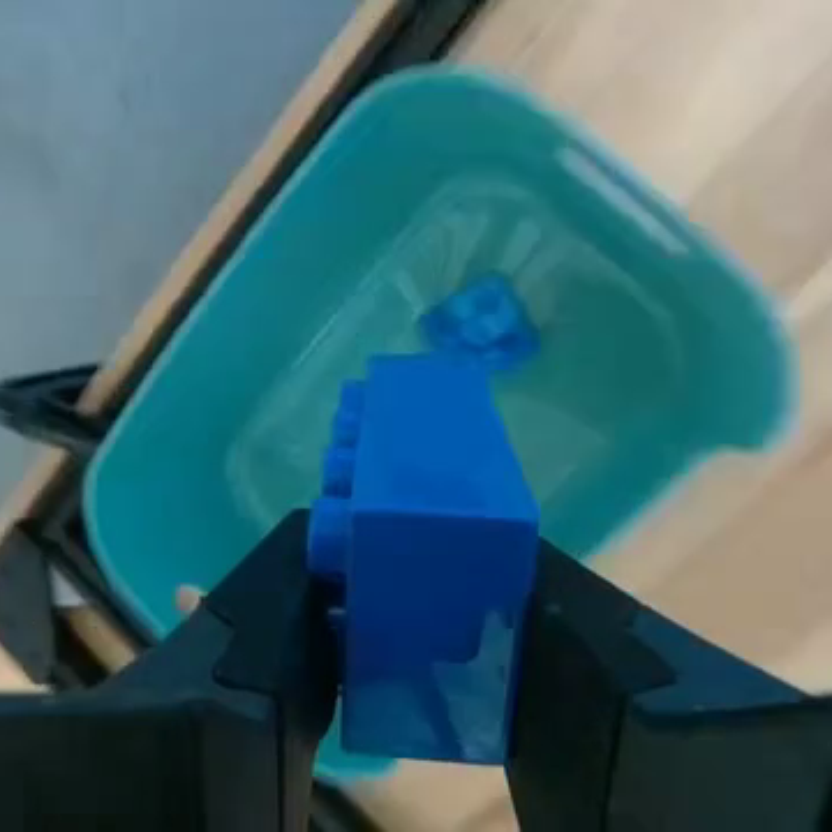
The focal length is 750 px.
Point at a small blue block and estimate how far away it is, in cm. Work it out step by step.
Location: (424, 521)
Opposite edges: (310, 547), (532, 564)
Span in pixels = √((532 - 310)² + (564 - 547)²) = 223 px
Real span ≈ 2.4 cm
Distance = focal length × real span / span in pixels = 750 × 2.4 / 223 = 8.1 cm
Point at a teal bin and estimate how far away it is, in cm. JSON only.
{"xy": [449, 188], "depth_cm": 27.6}
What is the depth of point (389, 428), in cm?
10.1
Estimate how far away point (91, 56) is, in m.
1.209
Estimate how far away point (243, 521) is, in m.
0.316
